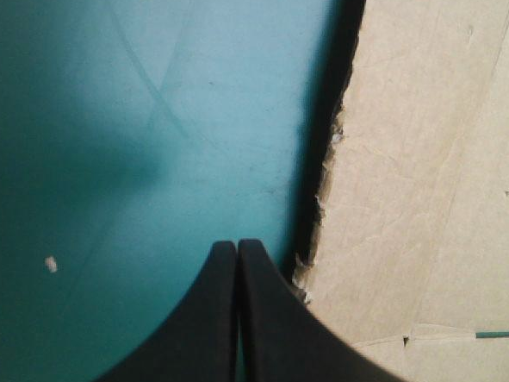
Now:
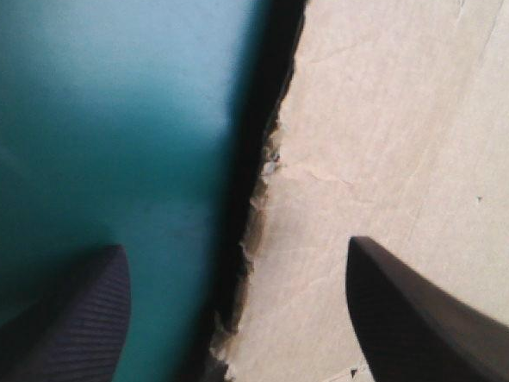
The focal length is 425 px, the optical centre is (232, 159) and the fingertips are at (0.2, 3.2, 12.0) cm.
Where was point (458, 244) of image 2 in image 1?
[492, 233]
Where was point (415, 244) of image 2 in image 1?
[452, 226]
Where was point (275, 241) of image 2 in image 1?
[340, 196]
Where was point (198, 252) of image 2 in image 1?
[284, 204]
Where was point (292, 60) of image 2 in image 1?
[351, 65]
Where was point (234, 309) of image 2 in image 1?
[311, 247]
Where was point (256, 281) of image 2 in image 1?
[327, 225]
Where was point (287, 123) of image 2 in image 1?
[348, 107]
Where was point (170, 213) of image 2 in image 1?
[266, 174]
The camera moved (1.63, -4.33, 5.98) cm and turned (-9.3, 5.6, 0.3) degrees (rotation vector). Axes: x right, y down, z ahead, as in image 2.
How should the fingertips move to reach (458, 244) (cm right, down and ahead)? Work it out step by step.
In image 1: (492, 233)
Lens distortion: small
Without the rotation = (492, 233) rotated by (9.3, -5.6, -0.3) degrees = (435, 160)
Parallax in y = 160 − 244 = -84 px
Pixels from centre = 160 − 159 = 1 px
Depth = (focal length × move down − pixels from centre × move ahead) ÷ parallax = (425 × (-4.33) − 1 × 5.98) ÷ (-84) = (-1840.25 − 5.98) ÷ (-84) = -1846.23 ÷ (-84) = 22.0 cm
Right of the camera ≈ 11.5 cm
Down from the camera ≈ 4.3 cm
From the fingertips = (right, down, depth) − fingertips = (11.5, 4.3, 22.0) − (0.2, 3.2, 12.0) = (11.3, 1.1, 10.0) cm
Is that point where the fingertips would close? no
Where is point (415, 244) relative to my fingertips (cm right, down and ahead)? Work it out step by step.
In image 1: (452, 226)
Lens distortion: small
Without the rotation = (452, 226) rotated by (9.3, -5.6, -0.3) degrees = (400, 154)
Parallax in y = 154 − 244 = -90 px
Pixels from centre = 154 − 159 = -5 px
Depth = (focal length × move down − pixels from centre × move ahead) ÷ parallax = (425 × (-4.33) − (-5) × 5.98) ÷ (-90) = (-1840.25 − (-29.9)) ÷ (-90) = -1810.35 ÷ (-90) = 20.1 cm
Right of the camera = (x − centre x) × depth ÷ focal length = (415 − 232) × 20.1 ÷ 425 = 8.7 cm
Down from the camera = (y − centre y) × depth ÷ focal length = (244 − 159) × 20.1 ÷ 425 = 4.0 cm
From the fingertips = (right, down, depth) − fingertips = (8.7, 4.0, 20.1) − (0.2, 3.2, 12.0) = (8.5, 0.8, 8.1) cm
Is that point where the fingertips would close? no
